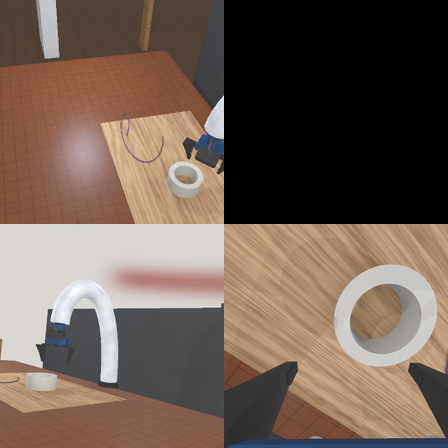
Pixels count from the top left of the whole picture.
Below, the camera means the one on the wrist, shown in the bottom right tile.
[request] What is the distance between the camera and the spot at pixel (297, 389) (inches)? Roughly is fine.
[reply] 9 inches, roughly.
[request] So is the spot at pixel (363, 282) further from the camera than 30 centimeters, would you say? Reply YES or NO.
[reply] NO
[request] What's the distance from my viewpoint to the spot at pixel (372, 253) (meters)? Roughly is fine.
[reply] The spot at pixel (372, 253) sits about 0.16 meters away.
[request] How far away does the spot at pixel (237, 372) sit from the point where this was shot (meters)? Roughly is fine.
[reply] Depth: 0.23 meters.
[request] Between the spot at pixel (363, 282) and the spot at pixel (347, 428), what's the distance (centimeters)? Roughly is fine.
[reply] ~27 centimeters
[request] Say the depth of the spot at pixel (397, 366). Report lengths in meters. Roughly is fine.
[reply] Approximately 0.21 meters.
